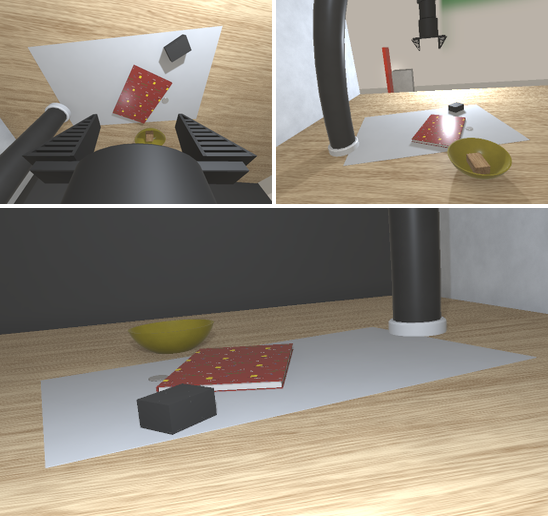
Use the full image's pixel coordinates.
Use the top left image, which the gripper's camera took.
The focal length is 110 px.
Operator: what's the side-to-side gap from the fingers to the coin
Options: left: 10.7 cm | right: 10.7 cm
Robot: right: 10.7 cm
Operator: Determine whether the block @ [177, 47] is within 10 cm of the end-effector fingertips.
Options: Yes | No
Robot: No
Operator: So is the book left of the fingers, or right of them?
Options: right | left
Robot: right
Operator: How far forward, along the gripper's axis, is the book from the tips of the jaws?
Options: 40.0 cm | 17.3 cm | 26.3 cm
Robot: 26.3 cm
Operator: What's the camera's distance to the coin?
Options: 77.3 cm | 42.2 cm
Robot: 42.2 cm
